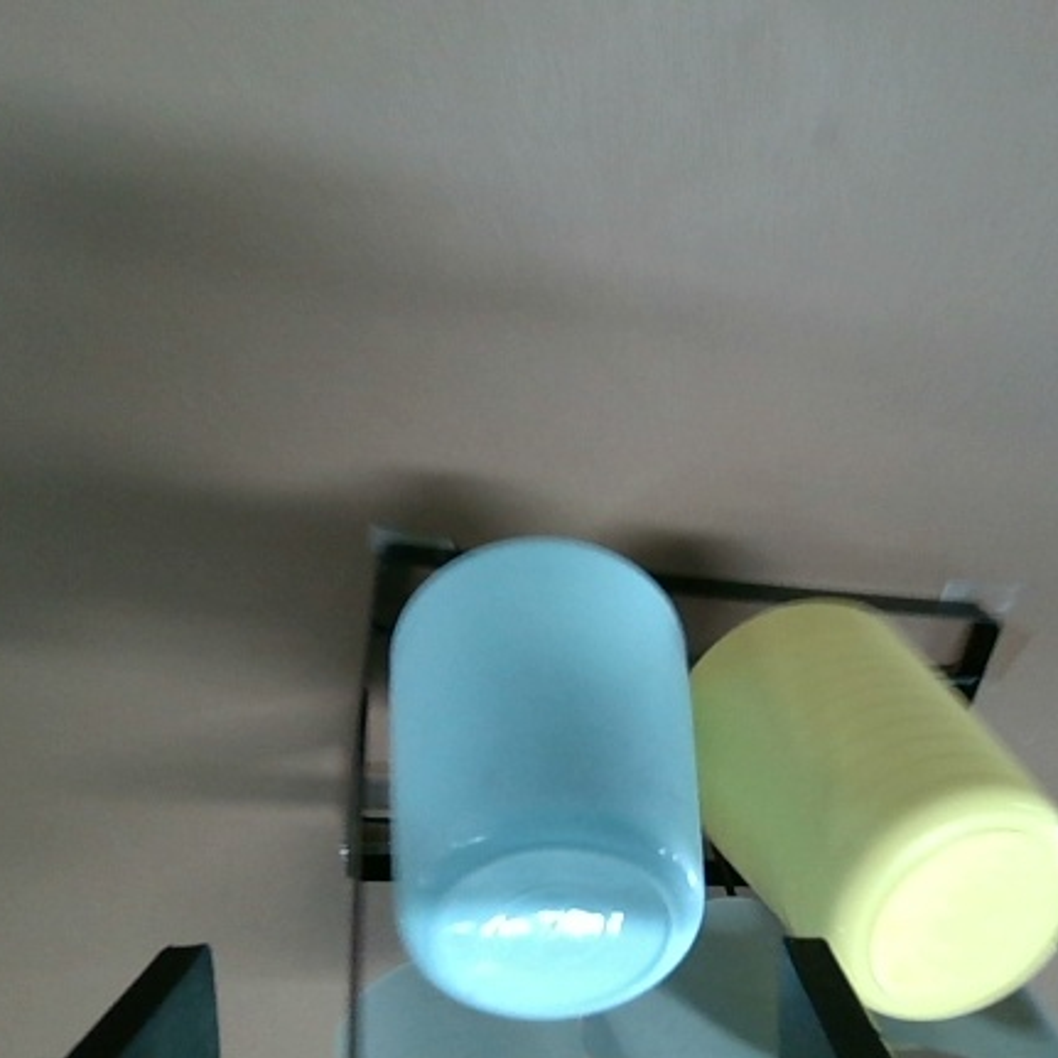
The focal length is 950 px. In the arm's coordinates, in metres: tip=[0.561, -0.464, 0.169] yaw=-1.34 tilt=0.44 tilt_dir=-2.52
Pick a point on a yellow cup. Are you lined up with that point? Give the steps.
Yellow cup: pixel (875, 811)
Going straight down, the gripper lands at: (494, 907)
Gap right in the image ≈ 0.078 m
Gap up in the image ≈ 0.003 m
Image right, in the arm's axes = (cos(yaw), sin(yaw)) = (cos(-1.34), sin(-1.34)) = (0.229, -0.973)
Image up, in the arm's axes = (-sin(yaw), cos(yaw)) = (0.973, 0.229)
Move = gap right × image right + gap up × image up = 0.078 × (0.229, -0.973) + 0.003 × (0.973, 0.229) = (0.021, -0.075) m
New position = tip + move = (0.561, -0.464) + (0.021, -0.075) = (0.582, -0.539) m
Distance to move = √(0.021² + (-0.075)²) = 0.078 m
Lined up (within 0.02 m)? 0.078 ≥ 0.02, so no
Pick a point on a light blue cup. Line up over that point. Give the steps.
Light blue cup: pixel (546, 823)
Going straight down, the gripper lands at: (494, 907)
Gap right in the image ≈ 0.010 m
Gap up in the image ≈ 0.013 m
Image right, in the arm's axes = (cos(yaw), sin(yaw)) = (cos(-1.34), sin(-1.34)) = (0.229, -0.973)
Image up, in the arm's axes = (-sin(yaw), cos(yaw)) = (0.973, 0.229)
Move = gap right × image right + gap up × image up = 0.010 × (0.229, -0.973) + 0.013 × (0.973, 0.229) = (0.015, -0.007) m
New position = tip + move = (0.561, -0.464) + (0.015, -0.007) = (0.576, -0.471) m
Distance to move = √(0.015² + (-0.007)²) = 0.017 m
Lined up already (within 0.02 m)? 0.017 < 0.02, so yes
